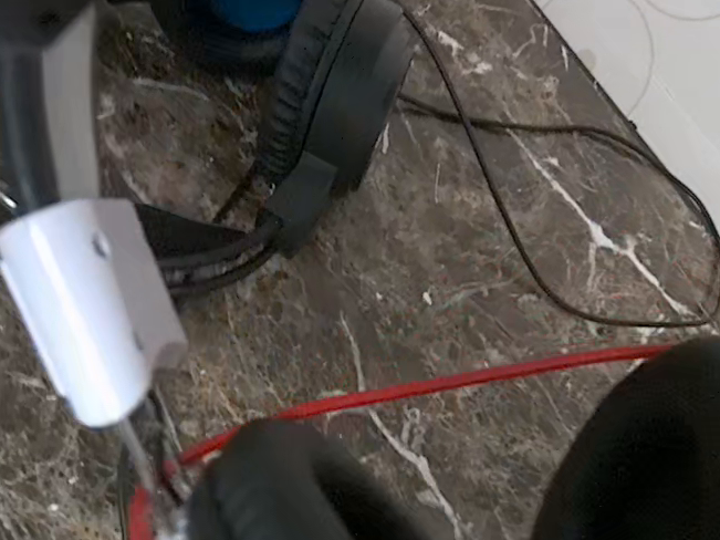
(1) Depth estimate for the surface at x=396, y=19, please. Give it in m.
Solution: Approx. 0.381 m.
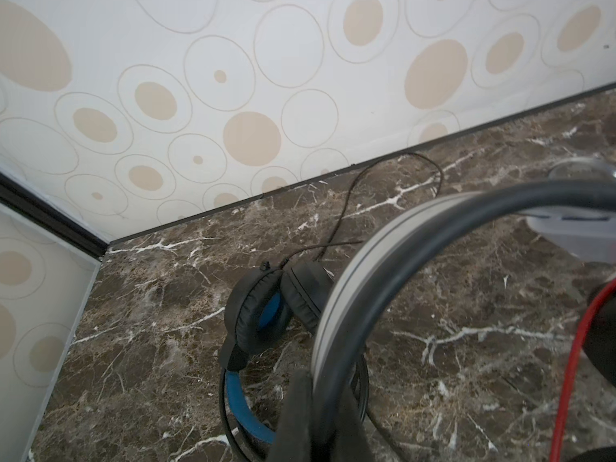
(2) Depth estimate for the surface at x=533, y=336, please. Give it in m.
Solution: Approx. 0.300 m.
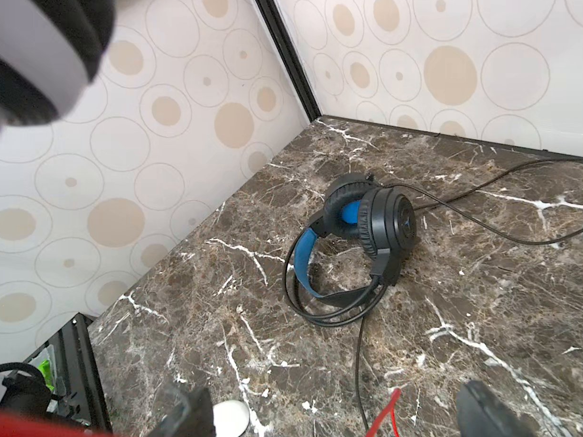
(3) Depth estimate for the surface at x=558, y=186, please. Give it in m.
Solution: Approx. 0.404 m.
